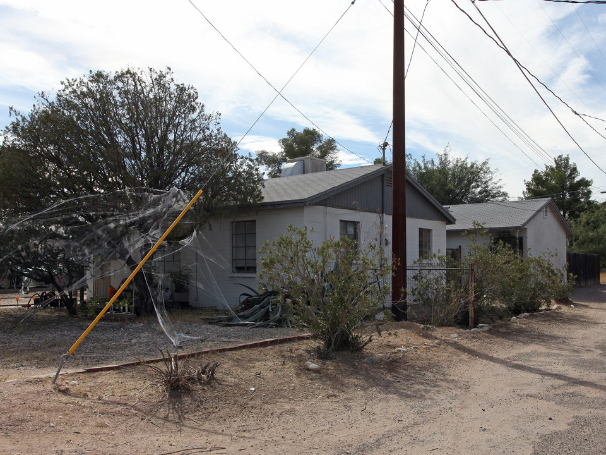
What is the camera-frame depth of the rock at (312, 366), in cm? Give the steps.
Opposite edges: (304, 364), (321, 370)
Actual span across the view ~ 25.4 cm
Span in pixels = sqrt((321 - 304)**2 + (370 - 364)**2) = 18 px
Focal length ~ 510 px
Depth = focal length * actual span / span in pixels = 510 * 25.4 / 18 = 719.7 cm
